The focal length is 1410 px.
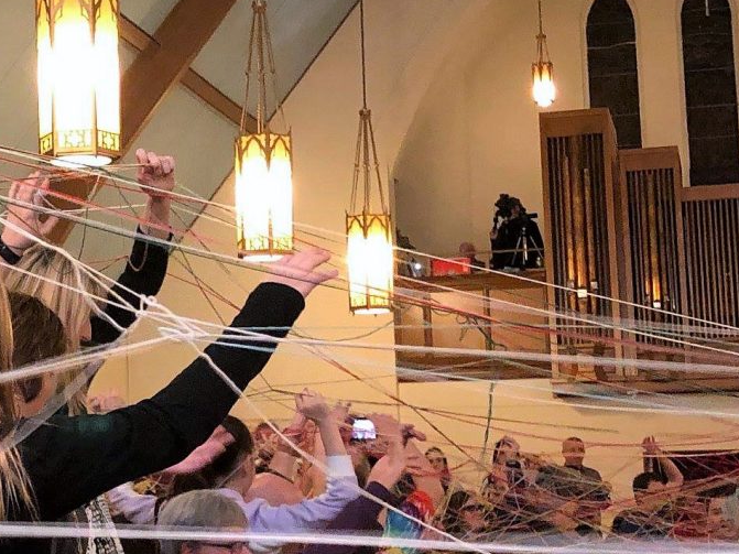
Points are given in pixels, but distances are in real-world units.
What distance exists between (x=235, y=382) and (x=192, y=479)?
57.4 inches

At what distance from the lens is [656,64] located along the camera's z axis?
10422 millimetres

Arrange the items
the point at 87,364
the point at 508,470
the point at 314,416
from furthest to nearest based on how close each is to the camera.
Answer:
1. the point at 508,470
2. the point at 314,416
3. the point at 87,364

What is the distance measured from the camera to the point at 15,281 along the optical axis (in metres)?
2.08

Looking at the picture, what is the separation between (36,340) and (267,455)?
2.55 metres

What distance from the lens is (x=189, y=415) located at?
148cm

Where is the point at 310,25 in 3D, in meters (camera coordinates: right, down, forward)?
(-0.38, -1.61, 9.10)

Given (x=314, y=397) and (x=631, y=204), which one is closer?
(x=314, y=397)

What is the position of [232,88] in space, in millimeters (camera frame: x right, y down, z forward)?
(-863, -1190, 8922)

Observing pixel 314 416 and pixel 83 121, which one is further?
pixel 83 121

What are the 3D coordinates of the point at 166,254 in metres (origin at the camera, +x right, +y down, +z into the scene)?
(-0.33, -0.04, 2.32)

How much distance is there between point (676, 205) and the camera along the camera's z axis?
9561mm

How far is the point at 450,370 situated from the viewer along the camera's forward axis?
8127 millimetres

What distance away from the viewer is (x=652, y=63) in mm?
10436

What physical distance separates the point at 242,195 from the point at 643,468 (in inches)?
77.5

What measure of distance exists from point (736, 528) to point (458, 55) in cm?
749

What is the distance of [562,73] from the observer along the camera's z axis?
34.5 feet

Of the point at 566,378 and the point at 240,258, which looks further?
the point at 566,378

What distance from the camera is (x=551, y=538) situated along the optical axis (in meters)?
3.76

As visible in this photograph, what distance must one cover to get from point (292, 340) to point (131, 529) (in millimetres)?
892

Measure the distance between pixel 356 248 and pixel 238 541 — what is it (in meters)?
4.27

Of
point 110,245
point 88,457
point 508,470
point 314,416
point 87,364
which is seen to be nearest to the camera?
point 88,457

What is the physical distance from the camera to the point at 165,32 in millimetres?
7634
